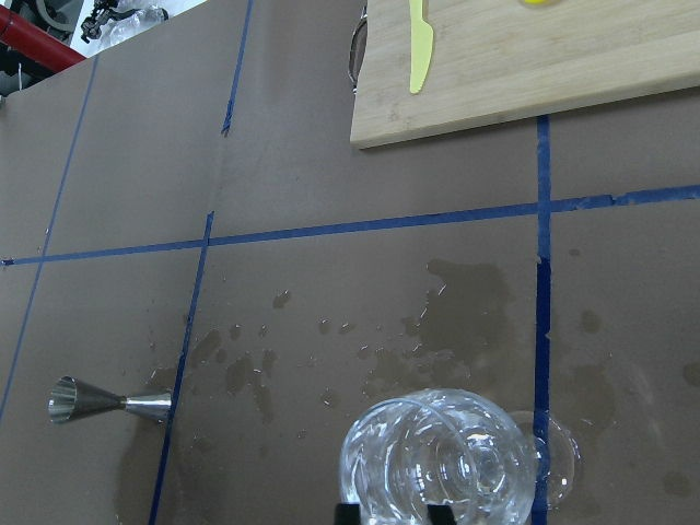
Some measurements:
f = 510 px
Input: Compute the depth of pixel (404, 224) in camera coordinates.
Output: 47.3 cm
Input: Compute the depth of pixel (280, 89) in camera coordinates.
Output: 62.5 cm
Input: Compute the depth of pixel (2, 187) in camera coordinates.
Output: 101.7 cm
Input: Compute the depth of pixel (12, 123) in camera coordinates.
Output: 108.5 cm
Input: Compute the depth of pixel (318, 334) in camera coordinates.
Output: 49.2 cm
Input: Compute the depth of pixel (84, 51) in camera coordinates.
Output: 117.5 cm
